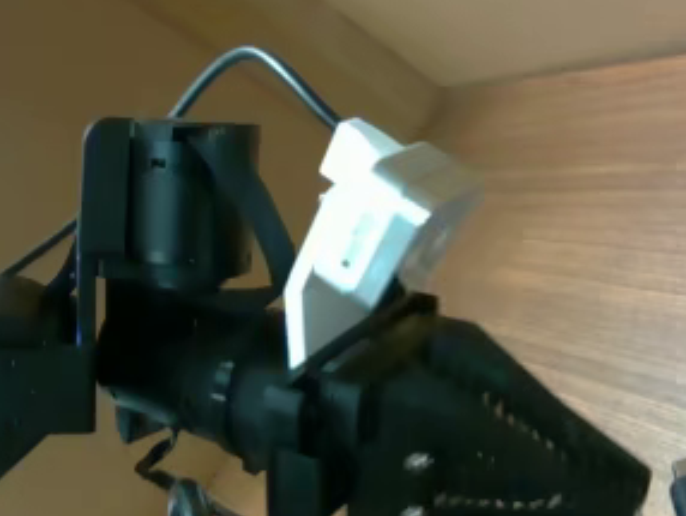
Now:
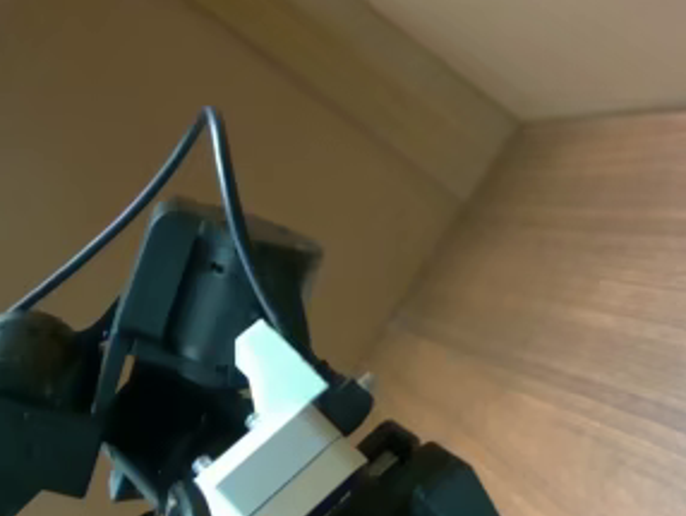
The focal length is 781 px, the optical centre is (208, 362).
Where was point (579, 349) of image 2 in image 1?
[506, 310]
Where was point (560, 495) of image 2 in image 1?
hidden
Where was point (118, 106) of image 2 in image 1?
[31, 85]
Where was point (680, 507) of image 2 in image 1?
hidden
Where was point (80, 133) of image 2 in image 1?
out of view
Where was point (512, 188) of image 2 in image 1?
hidden
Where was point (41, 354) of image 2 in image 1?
moved
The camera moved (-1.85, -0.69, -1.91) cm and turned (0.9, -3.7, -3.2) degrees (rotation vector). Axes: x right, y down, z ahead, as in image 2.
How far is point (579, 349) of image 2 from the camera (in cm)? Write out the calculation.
Same point in image 1: (506, 310)
Lens distortion: small
With the camera's turn undone = (506, 310) rotated by (-0.9, 3.7, 3.2) degrees = (567, 340)
Parallax in x = 567 − 579 = -12 px
Pixels from centre = 567 − 208 = 359 px
Depth = (focal length × move right − pixels from centre × move ahead) / parallax = (781 × (-1.85) − 359 × (-1.91)) / (-12) = (-1444.85 − (-685.69)) / (-12) = -759.16 / (-12) = 63.3 cm
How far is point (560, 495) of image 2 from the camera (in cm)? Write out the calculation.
Same point in image 1: hidden, so can't triangulate
Estimated depth ≈ 56.1 cm
